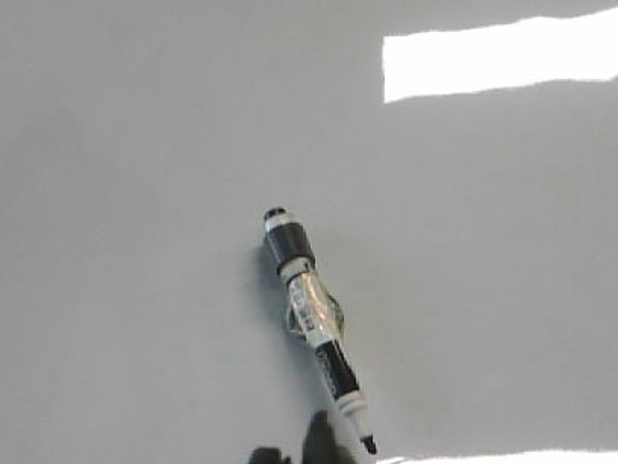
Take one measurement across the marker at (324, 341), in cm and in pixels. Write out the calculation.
Actual size: about 13.7 cm
Edges: (266, 213), (376, 453)
Size in pixels = sqrt((376 - 266)^2 + (453 - 213)^2) = 264 px
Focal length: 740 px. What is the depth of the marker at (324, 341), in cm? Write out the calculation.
Distance = focal length * actual size / size in pixels = 740 * 13.7 / 264 = 38.4 cm
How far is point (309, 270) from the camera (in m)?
0.384
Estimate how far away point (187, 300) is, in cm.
40.4
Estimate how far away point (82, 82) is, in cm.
44.1
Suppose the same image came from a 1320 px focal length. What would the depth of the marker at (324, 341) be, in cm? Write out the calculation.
Distance = focal length * actual size / size in pixels = 1320 * 13.7 / 264 = 68.5 cm
